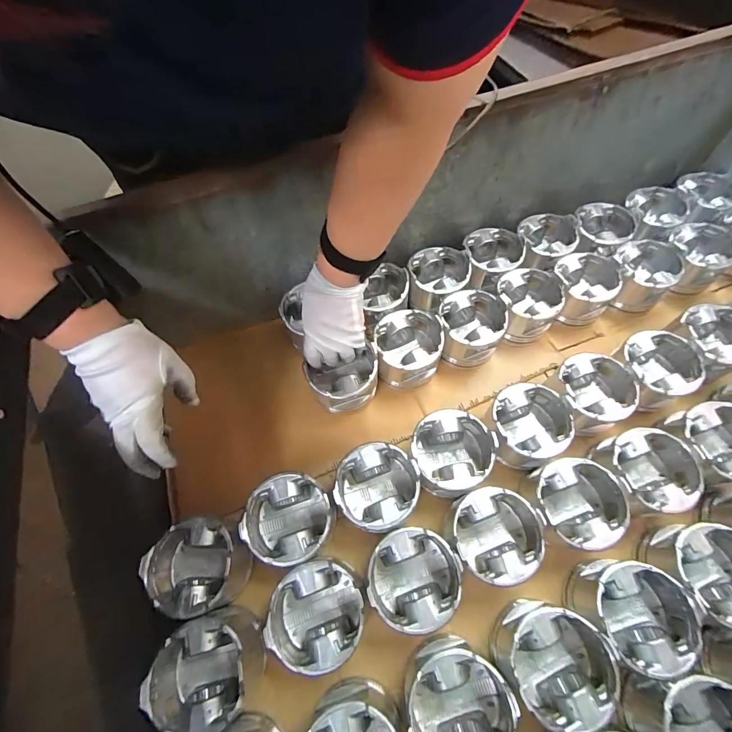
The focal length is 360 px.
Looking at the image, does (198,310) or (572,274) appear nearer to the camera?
(198,310)

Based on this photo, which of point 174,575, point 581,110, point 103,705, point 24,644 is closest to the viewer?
point 24,644

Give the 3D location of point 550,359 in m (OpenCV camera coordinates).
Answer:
(0.303, -0.011, 0.596)

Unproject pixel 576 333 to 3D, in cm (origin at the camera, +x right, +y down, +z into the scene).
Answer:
(36.7, -5.6, 63.7)

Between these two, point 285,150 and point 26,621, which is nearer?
point 26,621

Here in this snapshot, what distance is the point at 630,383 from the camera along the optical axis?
49.8cm

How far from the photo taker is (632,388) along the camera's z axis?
0.495m

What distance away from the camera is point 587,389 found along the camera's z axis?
1.818 feet

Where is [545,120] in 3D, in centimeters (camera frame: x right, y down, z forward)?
(25.2, -34.4, 51.2)

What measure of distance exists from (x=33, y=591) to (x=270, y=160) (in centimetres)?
45.8

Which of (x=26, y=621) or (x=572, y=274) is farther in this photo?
(x=572, y=274)

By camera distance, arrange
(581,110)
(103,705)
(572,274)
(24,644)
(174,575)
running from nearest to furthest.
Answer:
(24,644) → (103,705) → (174,575) → (581,110) → (572,274)

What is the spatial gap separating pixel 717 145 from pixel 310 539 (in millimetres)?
965

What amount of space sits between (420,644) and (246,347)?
46.7 cm

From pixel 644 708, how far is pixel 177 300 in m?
0.729

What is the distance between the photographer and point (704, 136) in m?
0.658

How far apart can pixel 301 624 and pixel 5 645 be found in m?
0.264

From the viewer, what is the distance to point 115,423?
0.352 meters

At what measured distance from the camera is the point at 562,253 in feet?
2.009

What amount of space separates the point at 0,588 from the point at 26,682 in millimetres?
70

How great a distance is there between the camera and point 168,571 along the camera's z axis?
456 millimetres

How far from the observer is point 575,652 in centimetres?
40.7

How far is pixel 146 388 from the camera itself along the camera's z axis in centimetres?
35.4
